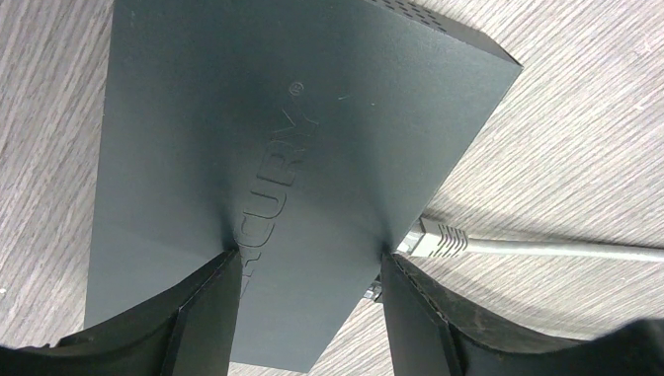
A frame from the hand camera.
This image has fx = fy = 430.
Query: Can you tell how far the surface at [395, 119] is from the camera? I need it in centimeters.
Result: Around 12 cm.
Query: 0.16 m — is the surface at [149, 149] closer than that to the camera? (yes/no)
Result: Yes.
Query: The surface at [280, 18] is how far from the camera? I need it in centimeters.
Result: Around 10 cm.
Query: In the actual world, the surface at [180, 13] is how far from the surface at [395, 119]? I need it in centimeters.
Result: Around 6 cm.
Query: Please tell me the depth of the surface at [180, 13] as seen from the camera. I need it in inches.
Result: Around 4 in.
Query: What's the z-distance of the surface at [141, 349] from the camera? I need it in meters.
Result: Around 0.06 m.
